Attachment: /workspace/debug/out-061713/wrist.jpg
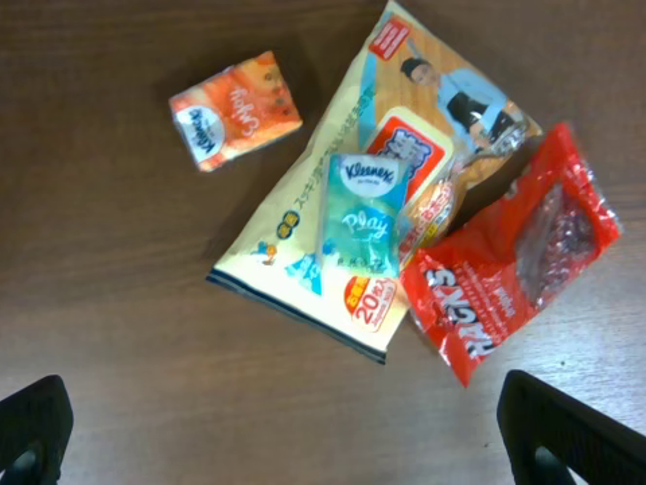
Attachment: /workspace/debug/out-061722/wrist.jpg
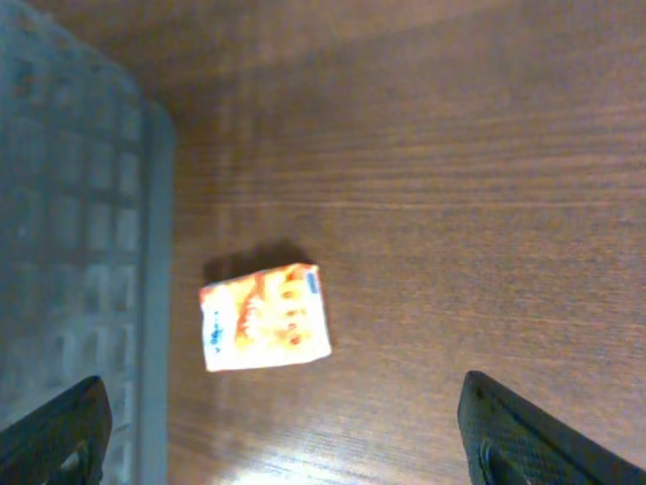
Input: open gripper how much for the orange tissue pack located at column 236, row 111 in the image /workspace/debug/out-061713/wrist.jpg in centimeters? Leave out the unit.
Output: 7.5
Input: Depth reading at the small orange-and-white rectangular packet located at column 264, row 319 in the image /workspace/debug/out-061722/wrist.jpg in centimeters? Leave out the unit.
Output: 24.5
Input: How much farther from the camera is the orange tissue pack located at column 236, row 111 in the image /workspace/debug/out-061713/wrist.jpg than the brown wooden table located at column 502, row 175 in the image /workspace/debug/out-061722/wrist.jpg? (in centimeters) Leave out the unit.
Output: 7.1
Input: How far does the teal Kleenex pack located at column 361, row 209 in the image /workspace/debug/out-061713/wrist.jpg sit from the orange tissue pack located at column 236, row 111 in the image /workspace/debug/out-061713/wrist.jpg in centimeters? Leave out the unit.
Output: 10.3
